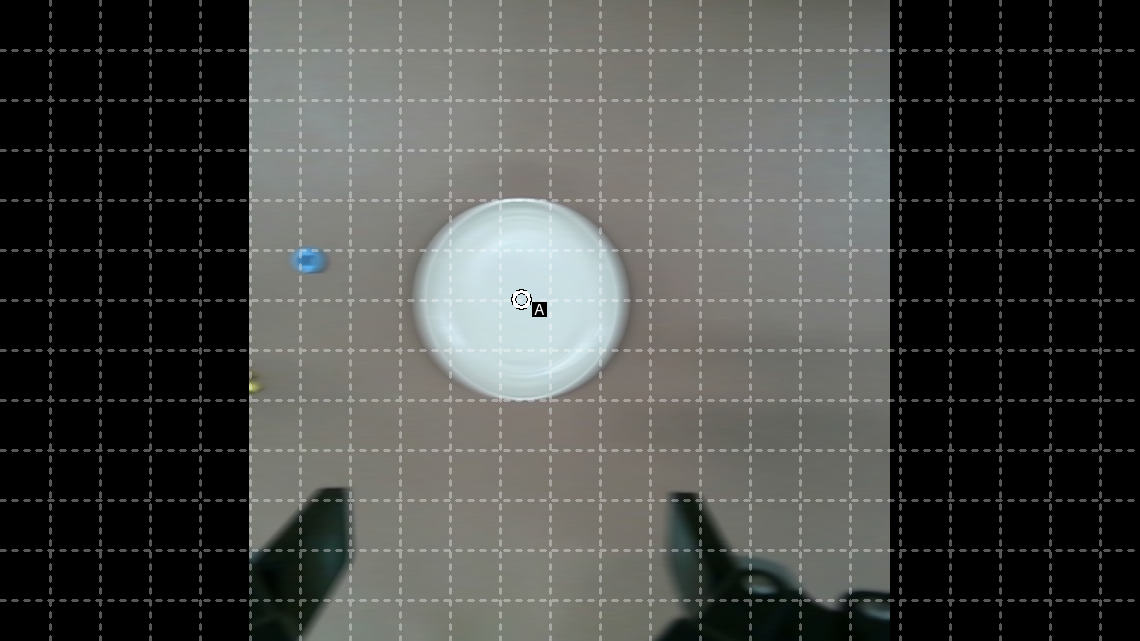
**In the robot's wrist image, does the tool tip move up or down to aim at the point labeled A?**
Up.

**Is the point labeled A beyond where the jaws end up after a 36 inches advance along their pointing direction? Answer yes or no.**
No.

